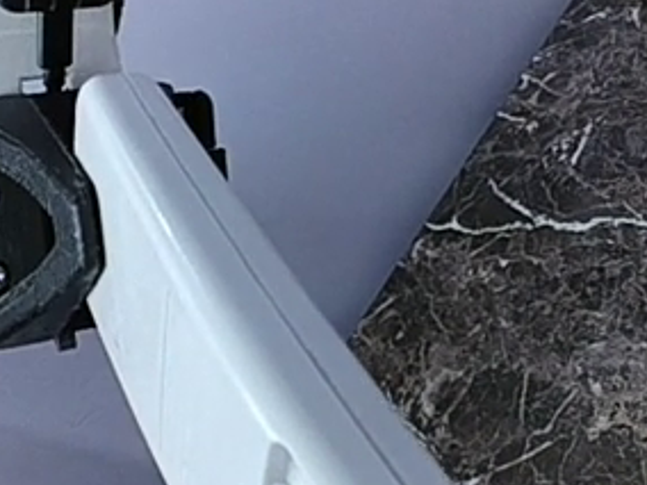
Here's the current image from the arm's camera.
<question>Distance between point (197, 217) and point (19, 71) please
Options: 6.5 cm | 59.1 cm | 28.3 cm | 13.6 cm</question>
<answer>13.6 cm</answer>
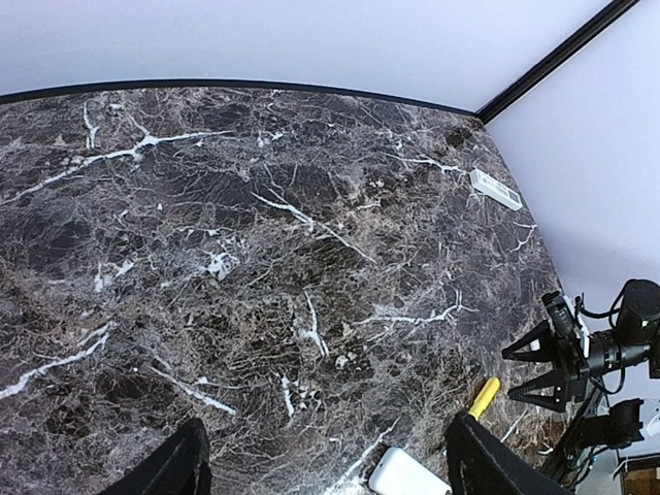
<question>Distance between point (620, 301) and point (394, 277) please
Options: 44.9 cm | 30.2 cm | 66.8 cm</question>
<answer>30.2 cm</answer>
